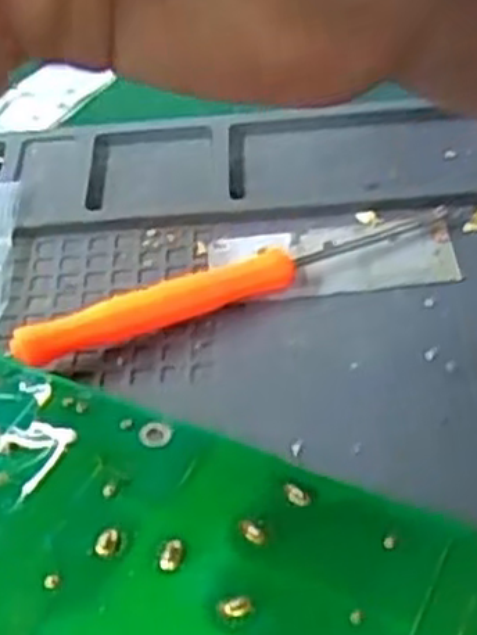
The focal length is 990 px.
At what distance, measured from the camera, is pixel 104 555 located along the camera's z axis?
17.3 cm

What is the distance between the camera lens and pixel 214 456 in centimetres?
18.9

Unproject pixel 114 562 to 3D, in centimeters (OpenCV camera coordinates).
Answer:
(-2.2, 4.3, 17.2)

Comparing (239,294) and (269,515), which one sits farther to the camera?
(239,294)

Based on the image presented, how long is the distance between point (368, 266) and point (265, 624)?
0.450 ft

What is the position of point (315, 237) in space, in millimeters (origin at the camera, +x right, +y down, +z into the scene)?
(22, -23, 291)

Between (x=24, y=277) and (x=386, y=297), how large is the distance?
0.343 feet

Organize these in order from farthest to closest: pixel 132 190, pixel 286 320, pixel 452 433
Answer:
pixel 132 190 → pixel 286 320 → pixel 452 433

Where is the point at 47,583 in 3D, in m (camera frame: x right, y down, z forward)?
(-0.033, 0.046, 0.169)

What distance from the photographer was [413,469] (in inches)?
9.13

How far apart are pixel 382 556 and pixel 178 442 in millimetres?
45

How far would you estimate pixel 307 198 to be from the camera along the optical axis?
298mm

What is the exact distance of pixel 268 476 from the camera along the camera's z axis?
0.609 feet

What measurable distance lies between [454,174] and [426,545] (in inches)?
6.24

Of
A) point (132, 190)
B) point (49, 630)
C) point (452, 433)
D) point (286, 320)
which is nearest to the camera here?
point (49, 630)

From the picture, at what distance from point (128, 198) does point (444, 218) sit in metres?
0.093

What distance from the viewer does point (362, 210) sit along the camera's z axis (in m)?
0.296

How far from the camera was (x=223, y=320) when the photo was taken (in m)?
0.269

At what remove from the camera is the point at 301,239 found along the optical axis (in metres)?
0.292

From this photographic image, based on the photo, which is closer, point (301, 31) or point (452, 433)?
point (301, 31)

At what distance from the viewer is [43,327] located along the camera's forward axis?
0.253m

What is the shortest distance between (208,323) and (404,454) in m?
0.066

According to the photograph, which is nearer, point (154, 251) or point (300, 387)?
point (300, 387)
